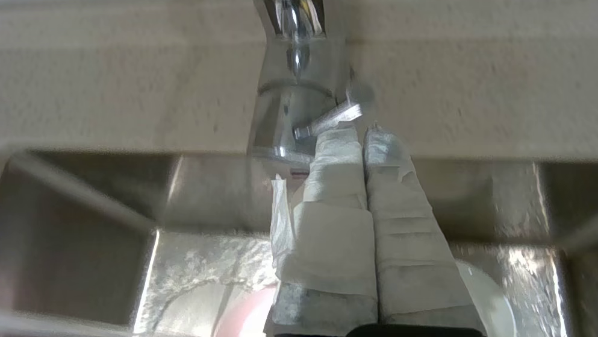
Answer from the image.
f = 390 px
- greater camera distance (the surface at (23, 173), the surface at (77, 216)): The surface at (77, 216).
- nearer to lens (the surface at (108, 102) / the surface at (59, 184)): The surface at (108, 102).
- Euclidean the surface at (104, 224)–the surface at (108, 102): 6.6 inches.
